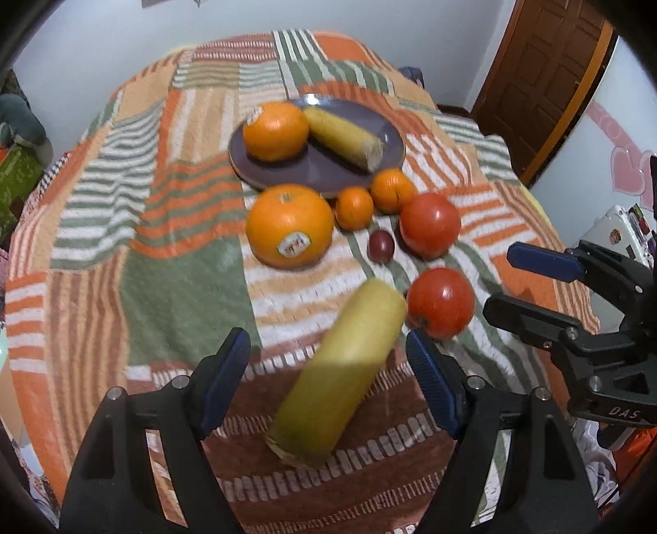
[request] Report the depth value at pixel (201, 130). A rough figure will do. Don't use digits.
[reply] Twenty-six centimetres.
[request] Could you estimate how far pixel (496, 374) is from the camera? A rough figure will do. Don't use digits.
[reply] Thirteen centimetres.
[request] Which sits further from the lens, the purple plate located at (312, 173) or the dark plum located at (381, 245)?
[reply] The purple plate.
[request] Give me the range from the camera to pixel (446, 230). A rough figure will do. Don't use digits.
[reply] Seventeen centimetres.
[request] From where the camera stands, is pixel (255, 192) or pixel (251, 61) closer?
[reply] Pixel (255, 192).
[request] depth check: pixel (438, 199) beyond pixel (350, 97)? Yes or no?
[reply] No.
